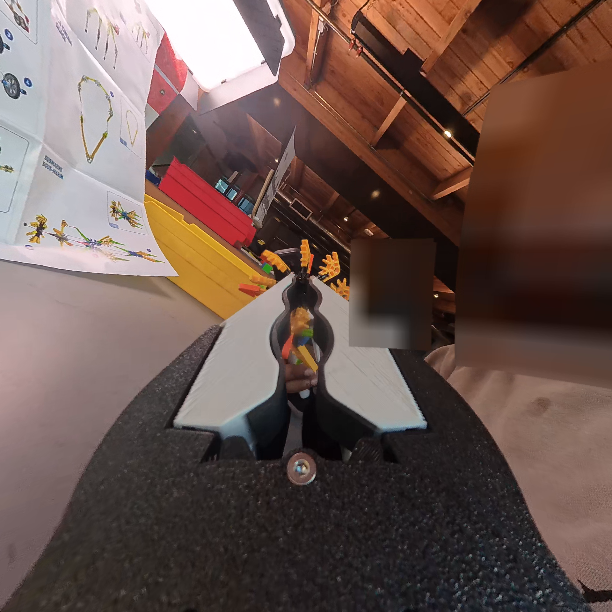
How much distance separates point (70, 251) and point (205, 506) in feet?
1.246

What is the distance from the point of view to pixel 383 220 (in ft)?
13.961

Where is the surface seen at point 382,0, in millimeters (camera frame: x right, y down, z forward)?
(721, -2885, 2425)

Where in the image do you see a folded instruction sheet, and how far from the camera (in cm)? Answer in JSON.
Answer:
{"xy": [76, 149], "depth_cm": 31.6}

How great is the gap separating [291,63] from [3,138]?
465.9cm

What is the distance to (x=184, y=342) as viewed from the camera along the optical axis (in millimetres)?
326

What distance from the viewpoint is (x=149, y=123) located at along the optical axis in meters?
0.514

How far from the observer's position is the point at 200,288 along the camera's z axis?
496mm

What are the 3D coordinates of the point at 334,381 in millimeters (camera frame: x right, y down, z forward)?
(8, 22, 76)

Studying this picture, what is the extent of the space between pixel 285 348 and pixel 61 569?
130 millimetres

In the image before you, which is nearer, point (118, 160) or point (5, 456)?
point (5, 456)

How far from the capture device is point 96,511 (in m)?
0.049

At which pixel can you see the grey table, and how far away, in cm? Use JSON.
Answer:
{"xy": [83, 347], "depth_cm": 20.6}

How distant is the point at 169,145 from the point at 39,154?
601.1 centimetres

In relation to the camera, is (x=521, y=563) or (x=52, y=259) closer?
(x=521, y=563)

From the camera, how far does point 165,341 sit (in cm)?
29.7

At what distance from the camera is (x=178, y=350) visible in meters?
0.298

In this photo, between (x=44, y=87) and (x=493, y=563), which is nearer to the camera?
(x=493, y=563)

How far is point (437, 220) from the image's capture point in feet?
13.443
